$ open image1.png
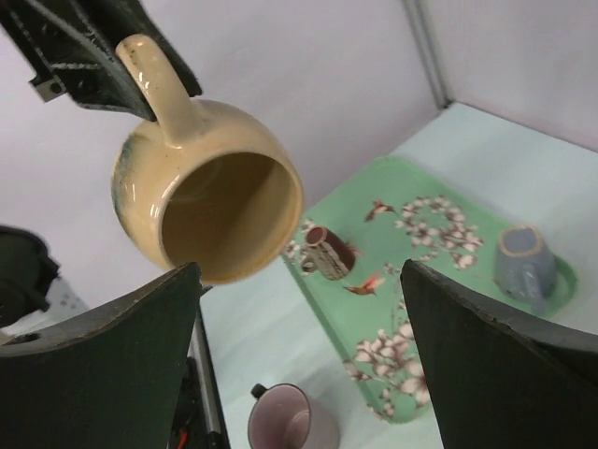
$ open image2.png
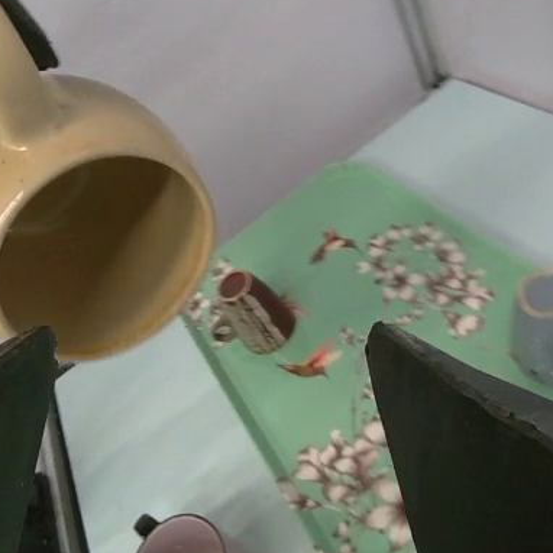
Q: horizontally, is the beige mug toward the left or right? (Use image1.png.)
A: left
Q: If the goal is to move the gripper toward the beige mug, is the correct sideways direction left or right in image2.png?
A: left
